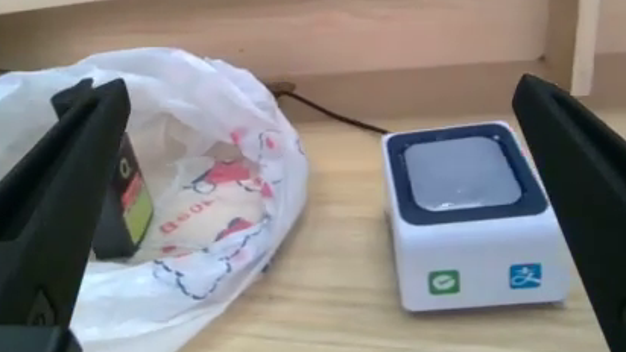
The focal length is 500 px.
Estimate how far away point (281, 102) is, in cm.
61.3
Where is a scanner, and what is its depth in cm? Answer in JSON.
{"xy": [471, 213], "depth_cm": 29.4}
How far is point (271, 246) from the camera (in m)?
0.346
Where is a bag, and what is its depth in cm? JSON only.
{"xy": [216, 207], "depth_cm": 44.5}
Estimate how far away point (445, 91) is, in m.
0.559
